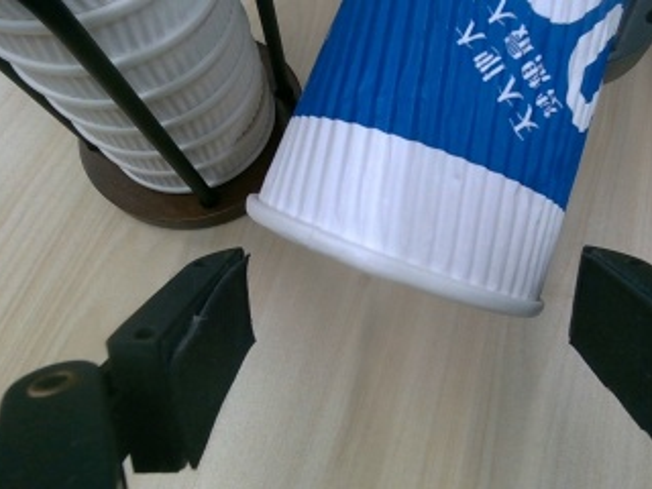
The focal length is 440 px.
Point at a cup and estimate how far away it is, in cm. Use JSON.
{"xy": [418, 184], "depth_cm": 7.5}
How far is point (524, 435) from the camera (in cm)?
17.6
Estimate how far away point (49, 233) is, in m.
0.202
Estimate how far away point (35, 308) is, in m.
0.190
